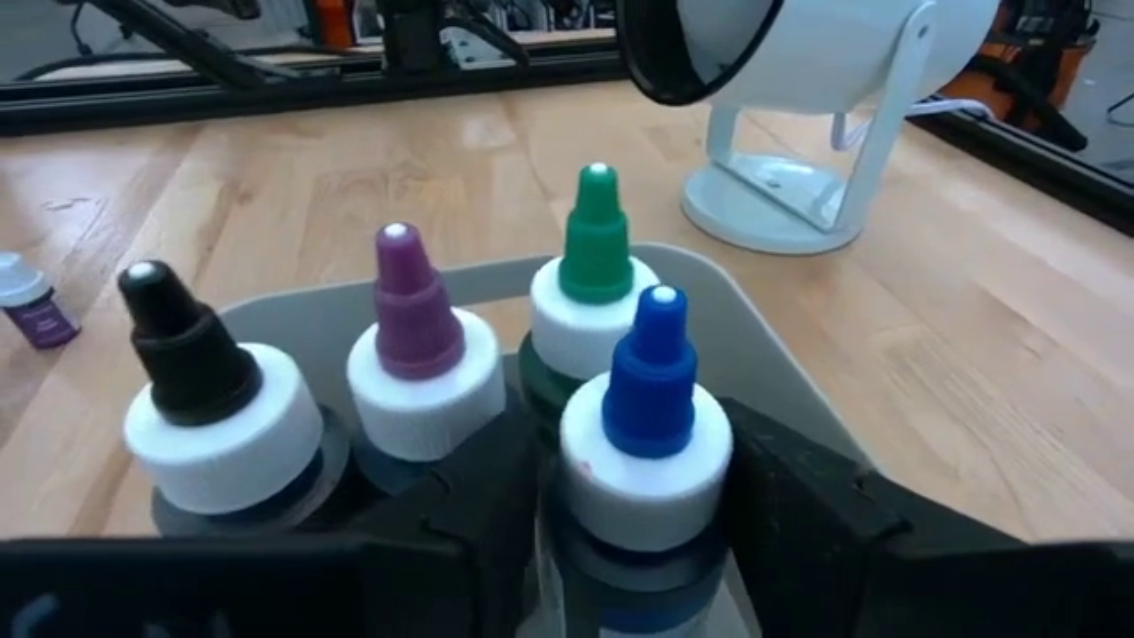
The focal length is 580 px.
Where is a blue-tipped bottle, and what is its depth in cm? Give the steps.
Position in the image: (631, 543)
Edge pixels: (558, 456), (728, 466)
Apparent span = √((728 - 558)² + (466 - 456)²) = 170 px
Actual span ≈ 2.6 cm
Distance = focal length · actual span / apparent span = 580 · 2.6 / 170 = 8.9 cm
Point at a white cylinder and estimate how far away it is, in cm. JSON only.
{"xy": [222, 463], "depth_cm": 8.9}
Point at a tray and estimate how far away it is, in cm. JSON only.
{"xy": [750, 371], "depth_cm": 13.5}
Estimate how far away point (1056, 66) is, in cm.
216.8
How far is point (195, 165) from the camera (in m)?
0.39
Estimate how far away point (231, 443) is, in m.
0.09
